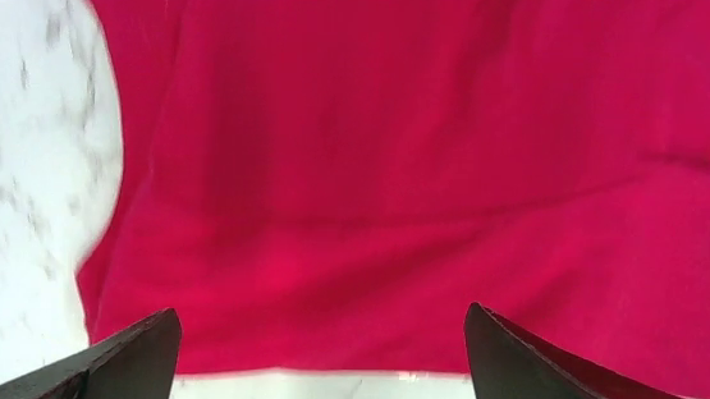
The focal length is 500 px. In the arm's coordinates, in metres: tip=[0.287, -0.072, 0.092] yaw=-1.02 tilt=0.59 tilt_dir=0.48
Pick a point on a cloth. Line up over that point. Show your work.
Cloth: at (378, 141)
Spot straight below the gripper: (312, 252)
Error right in the image ~ 0.028 m
Error up in the image ~ 0.047 m
Image right, in the arm's axes = (cos(yaw), sin(yaw)) = (cos(-1.02), sin(-1.02)) = (0.523, -0.852)
Image up, in the arm's axes = (-sin(yaw), cos(yaw)) = (0.852, 0.523)
Move = error right * image right + error up * image up = 0.028 * (0.523, -0.852) + 0.047 * (0.852, 0.523) = (0.055, 0.001) m
New position = tip + move = (0.287, -0.072) + (0.055, 0.001) = (0.342, -0.071) m
Length of the move = sqrt(0.055**2 + 0.001**2) = 0.055 m
Already lined up (within 0.02 m)? 0.055 >= 0.02, so no
